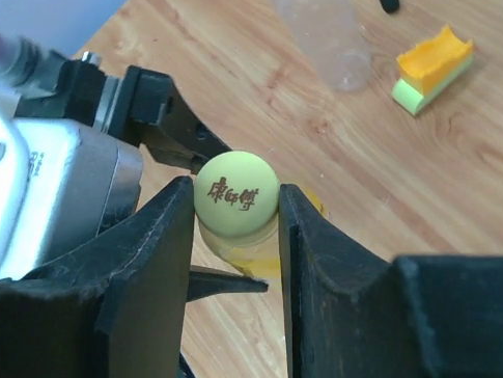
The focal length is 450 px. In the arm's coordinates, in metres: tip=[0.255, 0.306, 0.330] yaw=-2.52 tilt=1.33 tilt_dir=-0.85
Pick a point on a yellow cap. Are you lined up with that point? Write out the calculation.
Yellow cap: at (238, 183)
Where the gripper would land, going straight down: (236, 188)
Error right in the picture ≈ 0.001 m
Error up in the picture ≈ 0.002 m
Picture right, in the arm's axes = (cos(yaw), sin(yaw)) = (cos(-2.52), sin(-2.52)) = (-0.813, -0.582)
Picture up, in the arm's axes = (-sin(yaw), cos(yaw)) = (0.582, -0.813)
Move = error right × picture right + error up × picture up = 0.001 × (-0.813, -0.582) + 0.002 × (0.582, -0.813) = (0.000, -0.002) m
Goal = tip + move = (0.255, 0.306) + (0.000, -0.002) = (0.255, 0.304) m
Distance to move = √(0.000² + (-0.002)²) = 0.002 m
Lined up (within 0.02 m)? 0.002 < 0.02, so yes
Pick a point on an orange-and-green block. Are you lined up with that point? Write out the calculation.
Orange-and-green block: at (437, 61)
Where the gripper would land, going straight down: (236, 188)
Error right in the picture ≈ 0.083 m
Error up in the picture ≈ 0.193 m
Picture right, in the arm's axes = (cos(yaw), sin(yaw)) = (cos(-2.52), sin(-2.52)) = (-0.813, -0.582)
Picture up, in the arm's axes = (-sin(yaw), cos(yaw)) = (0.582, -0.813)
Move = error right × picture right + error up × picture up = 0.083 × (-0.813, -0.582) + 0.193 × (0.582, -0.813) = (0.045, -0.205) m
Goal = tip + move = (0.255, 0.306) + (0.045, -0.205) = (0.300, 0.101) m
Distance to move = √(0.045² + (-0.205)²) = 0.210 m
Lined up (within 0.02 m)? 0.210 ≥ 0.02, so no
